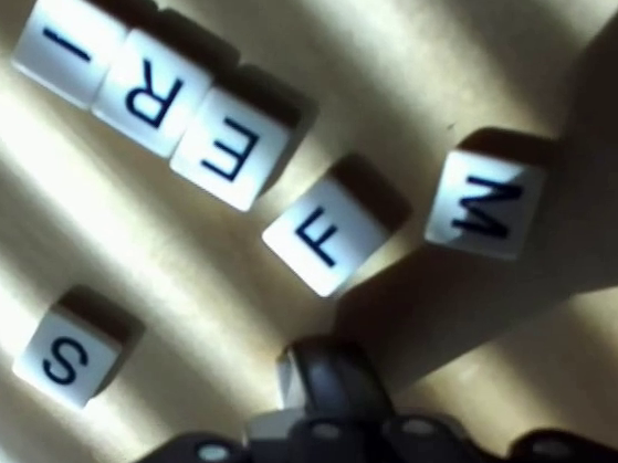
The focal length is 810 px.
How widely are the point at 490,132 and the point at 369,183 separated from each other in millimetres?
24

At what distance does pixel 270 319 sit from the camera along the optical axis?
0.174 m

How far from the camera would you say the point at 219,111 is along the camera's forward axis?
0.520 ft

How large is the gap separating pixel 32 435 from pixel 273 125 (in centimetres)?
9.1

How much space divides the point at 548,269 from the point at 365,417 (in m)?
0.056

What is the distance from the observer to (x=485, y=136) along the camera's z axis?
166mm

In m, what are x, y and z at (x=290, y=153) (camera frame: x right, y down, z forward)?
(-0.004, -0.015, 0.164)

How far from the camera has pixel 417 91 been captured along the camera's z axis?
0.164m

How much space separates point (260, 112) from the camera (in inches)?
6.29

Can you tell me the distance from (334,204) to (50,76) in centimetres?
6.1

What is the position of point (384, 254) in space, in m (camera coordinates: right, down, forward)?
(0.015, 0.005, 0.171)

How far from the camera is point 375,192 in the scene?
0.168 meters

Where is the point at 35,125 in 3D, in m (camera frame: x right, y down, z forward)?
(-0.056, -0.022, 0.164)

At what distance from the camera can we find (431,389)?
0.177m

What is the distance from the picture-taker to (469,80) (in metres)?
0.164

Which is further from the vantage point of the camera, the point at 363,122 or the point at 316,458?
the point at 363,122

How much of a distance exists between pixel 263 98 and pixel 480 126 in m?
0.042

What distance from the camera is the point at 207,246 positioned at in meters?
0.170

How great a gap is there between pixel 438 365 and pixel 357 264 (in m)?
0.030

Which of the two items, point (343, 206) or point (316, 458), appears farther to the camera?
point (343, 206)

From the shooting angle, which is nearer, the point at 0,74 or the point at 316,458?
the point at 316,458
